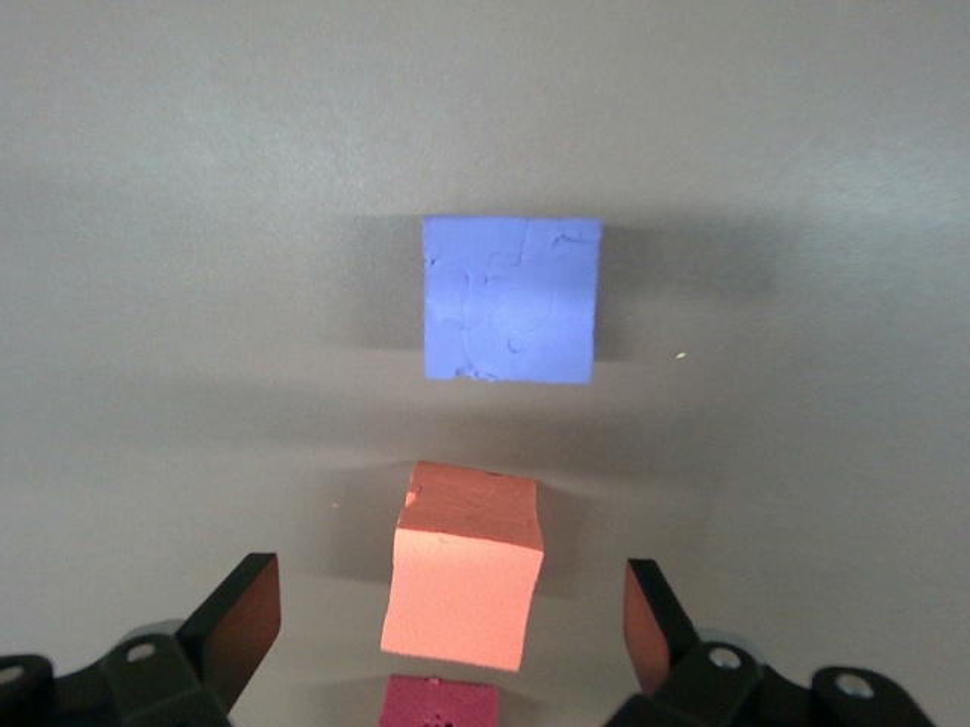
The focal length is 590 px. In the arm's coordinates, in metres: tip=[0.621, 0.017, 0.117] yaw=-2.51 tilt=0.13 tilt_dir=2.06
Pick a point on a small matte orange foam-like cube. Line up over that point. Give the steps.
Small matte orange foam-like cube: at (466, 538)
Going straight down, the gripper lands at: (473, 442)
Offset right in the image ≈ -0.001 m
Offset up in the image ≈ -0.019 m
Image right, in the arm's axes = (cos(yaw), sin(yaw)) = (cos(-2.51), sin(-2.51)) = (-0.807, -0.590)
Image up, in the arm's axes = (-sin(yaw), cos(yaw)) = (0.590, -0.807)
Move = offset right × image right + offset up × image up = -0.001 × (-0.807, -0.590) + (-0.019) × (0.590, -0.807) = (-0.010, 0.016) m
New position = tip + move = (0.621, 0.017) + (-0.010, 0.016) = (0.611, 0.033) m
Length of the move = √((-0.010)² + 0.016²) = 0.019 m
Already lined up (within 0.02 m)? 0.019 < 0.02, so yes
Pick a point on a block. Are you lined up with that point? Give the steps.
Block: at (510, 280)
Going straight down, the gripper lands at: (473, 442)
Offset right in the image ≈ 0.018 m
Offset up in the image ≈ 0.082 m
Image right, in the arm's axes = (cos(yaw), sin(yaw)) = (cos(-2.51), sin(-2.51)) = (-0.807, -0.590)
Image up, in the arm's axes = (-sin(yaw), cos(yaw)) = (0.590, -0.807)
Move = offset right × image right + offset up × image up = 0.018 × (-0.807, -0.590) + 0.082 × (0.590, -0.807) = (0.034, -0.077) m
New position = tip + move = (0.621, 0.017) + (0.034, -0.077) = (0.655, -0.060) m
Length of the move = √(0.034² + (-0.077)²) = 0.084 m
Lined up (within 0.02 m)? 0.084 ≥ 0.02, so no
